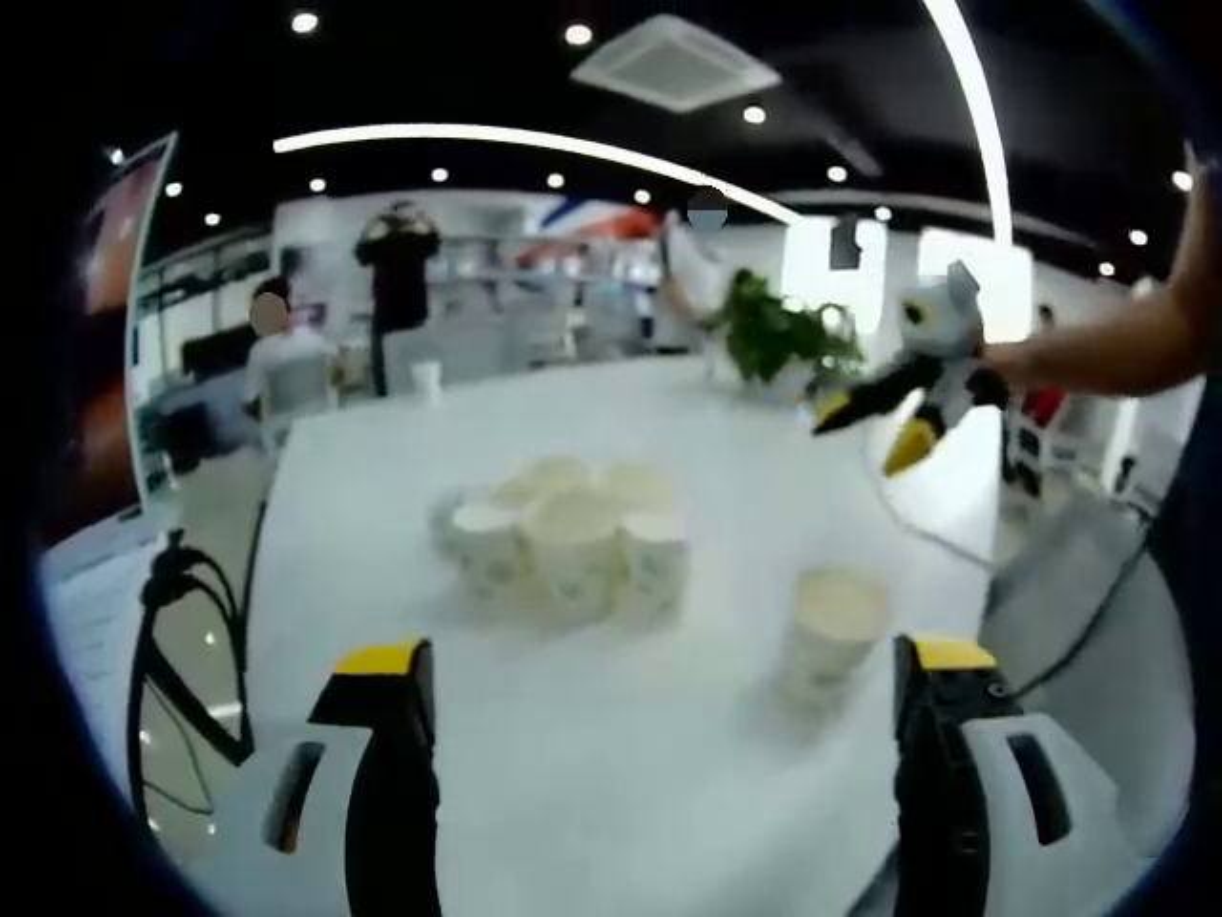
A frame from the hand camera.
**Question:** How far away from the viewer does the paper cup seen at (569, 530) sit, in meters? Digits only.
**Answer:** 0.283

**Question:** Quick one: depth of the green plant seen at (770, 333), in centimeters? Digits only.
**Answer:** 85.1

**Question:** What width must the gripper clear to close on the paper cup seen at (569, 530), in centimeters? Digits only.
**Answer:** 6.4

